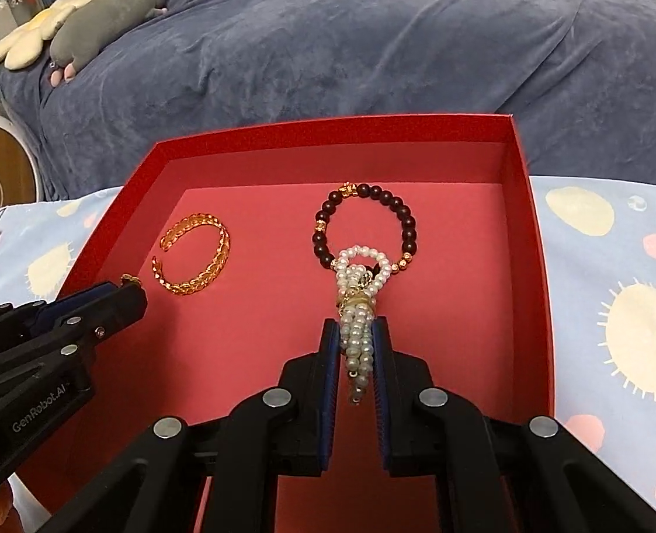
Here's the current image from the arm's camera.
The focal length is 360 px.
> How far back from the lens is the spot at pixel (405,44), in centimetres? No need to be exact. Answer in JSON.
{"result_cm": 49}
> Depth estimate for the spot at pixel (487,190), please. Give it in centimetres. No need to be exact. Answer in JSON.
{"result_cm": 19}
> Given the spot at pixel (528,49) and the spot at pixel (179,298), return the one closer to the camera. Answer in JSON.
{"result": "spot at pixel (179,298)"}
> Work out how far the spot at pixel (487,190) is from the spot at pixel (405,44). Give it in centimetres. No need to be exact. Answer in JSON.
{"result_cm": 43}
